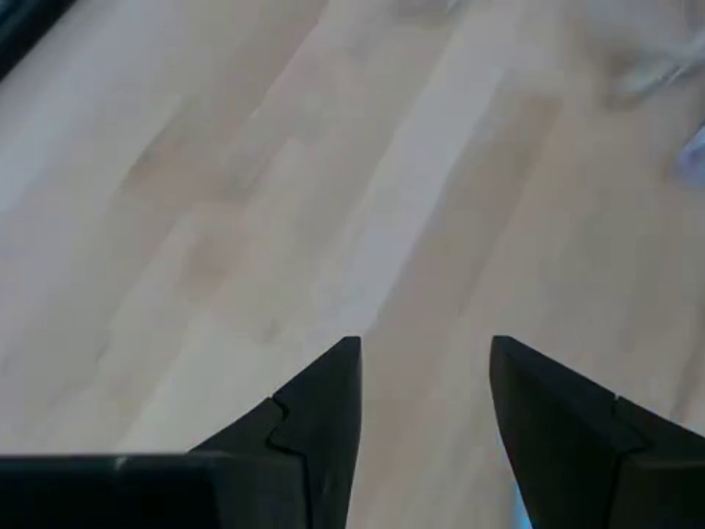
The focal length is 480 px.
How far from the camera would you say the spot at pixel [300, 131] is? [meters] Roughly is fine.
Maybe 0.33 m.

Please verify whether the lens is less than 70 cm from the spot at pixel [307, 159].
Yes

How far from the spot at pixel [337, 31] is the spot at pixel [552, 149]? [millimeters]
Best guess: 178 mm.

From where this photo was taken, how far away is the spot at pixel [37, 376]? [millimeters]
It's 279 mm away.

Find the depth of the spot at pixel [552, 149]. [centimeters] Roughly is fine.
The depth is 33 cm.

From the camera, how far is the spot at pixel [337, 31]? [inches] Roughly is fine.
It's about 14 in away.

